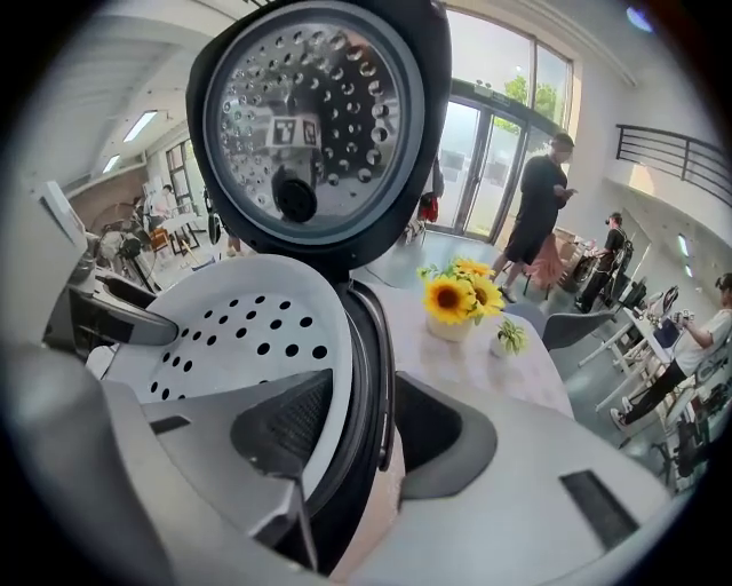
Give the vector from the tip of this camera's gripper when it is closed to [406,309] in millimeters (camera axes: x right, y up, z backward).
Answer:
(111, 3, -324)

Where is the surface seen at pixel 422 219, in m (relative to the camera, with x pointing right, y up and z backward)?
(0.973, 1.205, -2.758)

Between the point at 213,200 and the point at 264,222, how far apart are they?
0.241ft

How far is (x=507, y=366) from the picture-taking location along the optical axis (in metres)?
0.311

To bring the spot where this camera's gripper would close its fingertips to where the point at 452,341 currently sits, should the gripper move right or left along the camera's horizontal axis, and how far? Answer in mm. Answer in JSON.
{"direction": "right", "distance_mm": 204}

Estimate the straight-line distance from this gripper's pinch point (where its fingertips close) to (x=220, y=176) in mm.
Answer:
231

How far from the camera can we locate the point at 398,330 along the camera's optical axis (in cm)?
38.0

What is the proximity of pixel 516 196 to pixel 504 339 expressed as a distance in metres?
3.633

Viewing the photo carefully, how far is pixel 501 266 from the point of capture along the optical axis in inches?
57.90

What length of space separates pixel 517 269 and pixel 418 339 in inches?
74.08

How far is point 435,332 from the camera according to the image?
370 mm

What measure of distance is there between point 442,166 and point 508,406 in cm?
328.0

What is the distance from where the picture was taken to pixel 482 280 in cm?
28.9

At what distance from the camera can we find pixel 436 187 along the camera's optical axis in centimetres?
218.6

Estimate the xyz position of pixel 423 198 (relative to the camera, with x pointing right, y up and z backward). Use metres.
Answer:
(0.875, 1.373, -2.360)

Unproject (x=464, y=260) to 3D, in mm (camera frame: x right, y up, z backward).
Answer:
(213, 63, -340)

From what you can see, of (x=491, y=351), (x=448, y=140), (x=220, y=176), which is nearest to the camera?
(x=220, y=176)

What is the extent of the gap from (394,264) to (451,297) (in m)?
1.839

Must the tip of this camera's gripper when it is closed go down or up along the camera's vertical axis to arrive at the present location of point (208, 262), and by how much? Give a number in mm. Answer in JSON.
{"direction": "up", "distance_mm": 131}

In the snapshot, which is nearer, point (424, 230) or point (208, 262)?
point (208, 262)

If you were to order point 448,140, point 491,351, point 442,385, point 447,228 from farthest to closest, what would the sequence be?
point 447,228
point 448,140
point 491,351
point 442,385

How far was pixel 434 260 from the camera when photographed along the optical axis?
2.293m

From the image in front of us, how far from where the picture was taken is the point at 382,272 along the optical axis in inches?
75.95

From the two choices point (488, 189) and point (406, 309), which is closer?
point (406, 309)

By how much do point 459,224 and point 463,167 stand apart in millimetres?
1035

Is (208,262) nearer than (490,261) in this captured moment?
Yes

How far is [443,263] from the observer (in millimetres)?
2260
